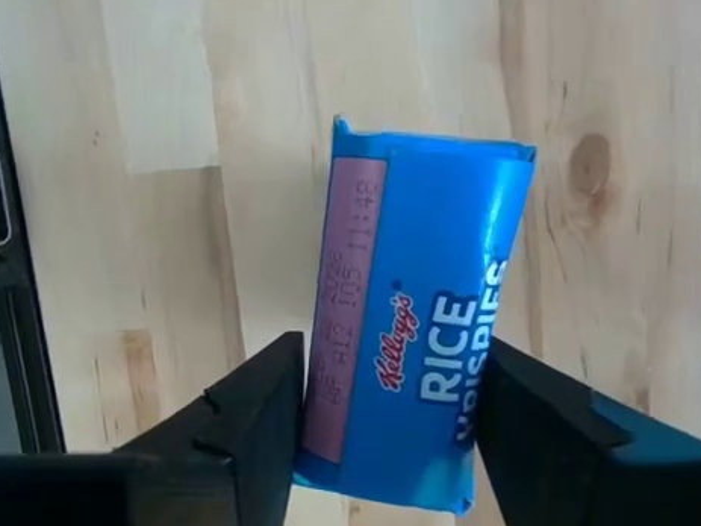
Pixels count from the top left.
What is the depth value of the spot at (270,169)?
Roughly 213 mm
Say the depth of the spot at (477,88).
Roughly 204 mm
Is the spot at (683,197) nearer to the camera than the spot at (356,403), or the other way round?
The spot at (356,403)
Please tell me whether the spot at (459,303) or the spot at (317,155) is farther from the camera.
The spot at (317,155)
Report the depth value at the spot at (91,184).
Roughly 218 mm
